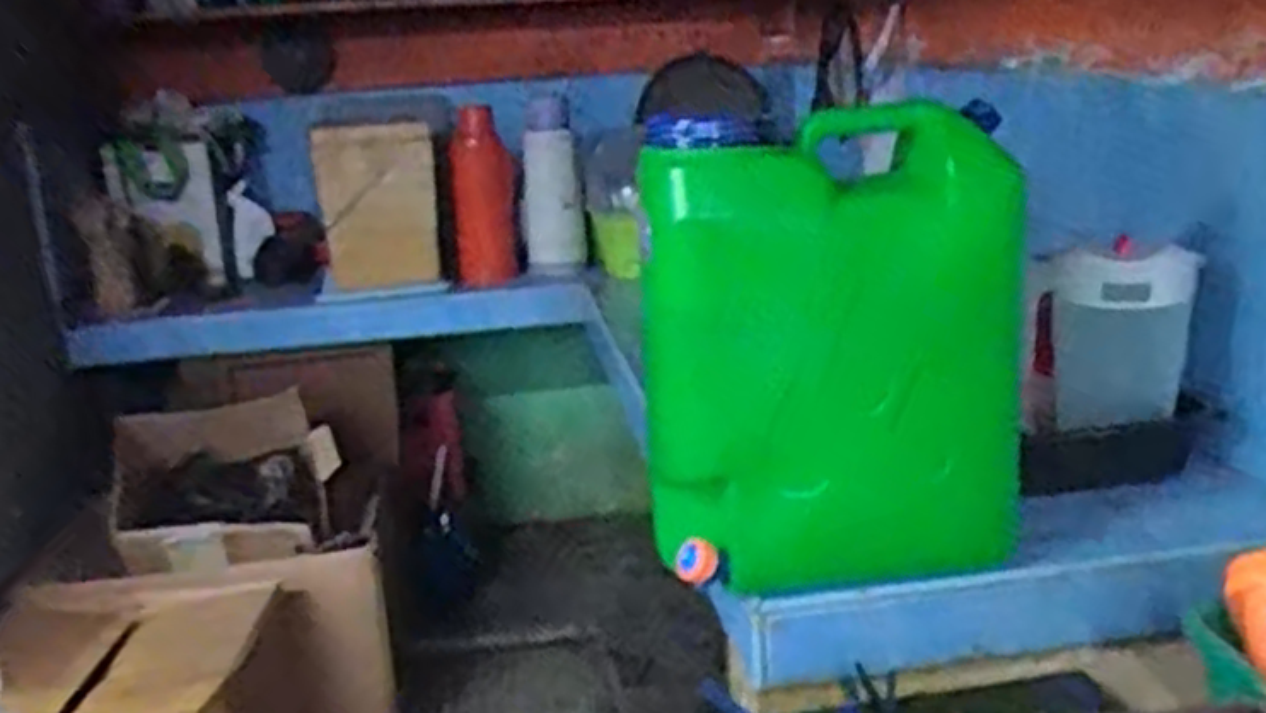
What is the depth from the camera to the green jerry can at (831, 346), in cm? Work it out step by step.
Edges: (822, 109), (822, 589)
Real size parallel to the image plane ≈ 41.9 cm
Size in the image = 589 − 109 = 480 px
Focal length ≈ 1140 px
Distance from the camera = focal length × real size ÷ size in the image = 1140 × 41.9 ÷ 480 = 99.5 cm
